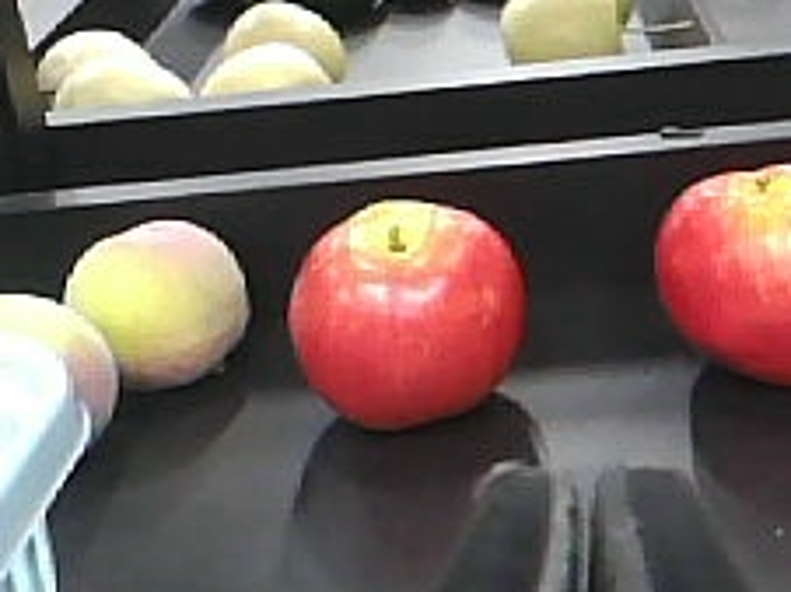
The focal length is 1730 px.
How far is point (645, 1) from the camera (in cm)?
122.8
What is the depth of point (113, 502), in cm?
69.2
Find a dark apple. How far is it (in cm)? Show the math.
Pixel: (771, 253)
Edge pixels: (773, 166), (773, 383)
Size in pixels = 383 − 166 = 217 px
Actual size ≈ 9.0 cm
Distance = focal length × actual size / size in pixels = 1730 × 9.0 / 217 = 71.8 cm
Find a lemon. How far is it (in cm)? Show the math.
Pixel: (561, 15)
Edge pixels: (500, 20), (615, 8)
Size in pixels = √((615 − 500)² + (20 − 8)²) = 116 px
Actual size ≈ 7.3 cm
Distance = focal length × actual size / size in pixels = 1730 × 7.3 / 116 = 108.9 cm
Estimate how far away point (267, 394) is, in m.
0.769
